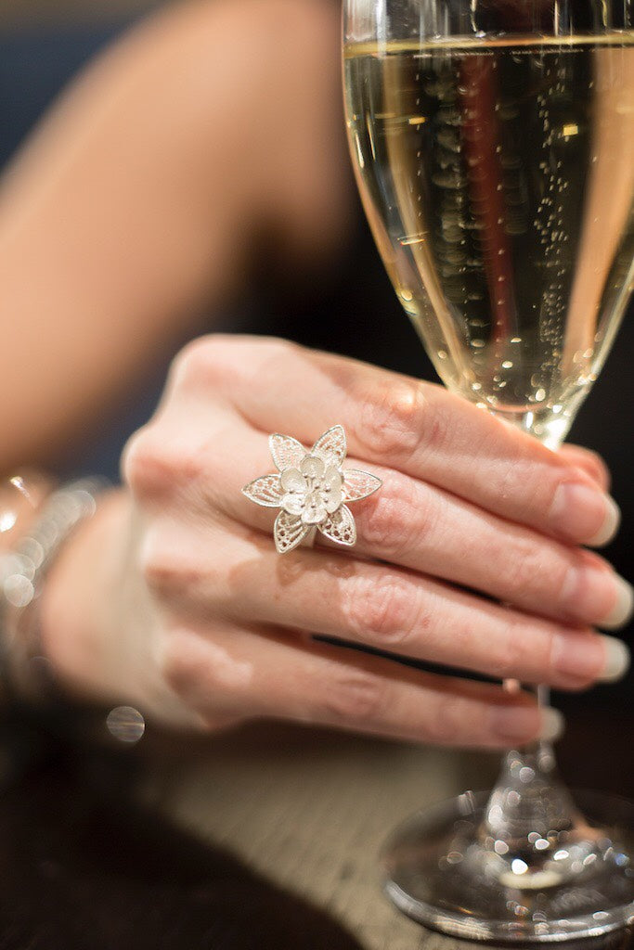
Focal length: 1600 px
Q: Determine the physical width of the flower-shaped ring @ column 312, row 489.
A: 1 in.
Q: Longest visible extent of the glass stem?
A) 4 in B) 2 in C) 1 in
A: A
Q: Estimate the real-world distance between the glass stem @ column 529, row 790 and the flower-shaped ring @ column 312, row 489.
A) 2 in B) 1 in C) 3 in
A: C
